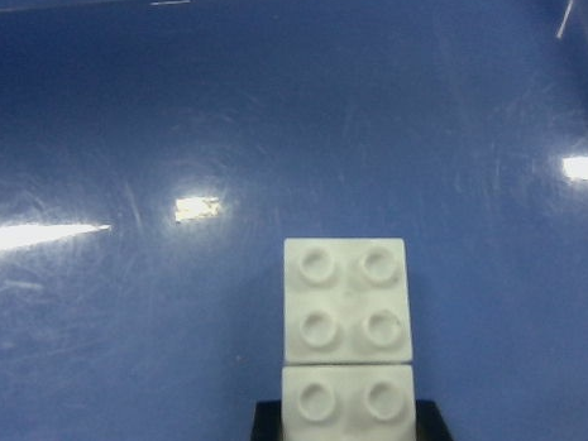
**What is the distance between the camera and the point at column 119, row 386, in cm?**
16.0 centimetres.

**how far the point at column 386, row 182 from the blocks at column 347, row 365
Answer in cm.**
About 6.3 centimetres apart.

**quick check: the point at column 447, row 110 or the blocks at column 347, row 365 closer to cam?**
Should be the blocks at column 347, row 365.

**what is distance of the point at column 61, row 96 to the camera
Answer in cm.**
Maybe 18.8 centimetres.

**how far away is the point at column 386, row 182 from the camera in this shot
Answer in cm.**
Roughly 18.3 centimetres from the viewpoint.

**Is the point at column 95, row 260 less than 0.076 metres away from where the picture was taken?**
No

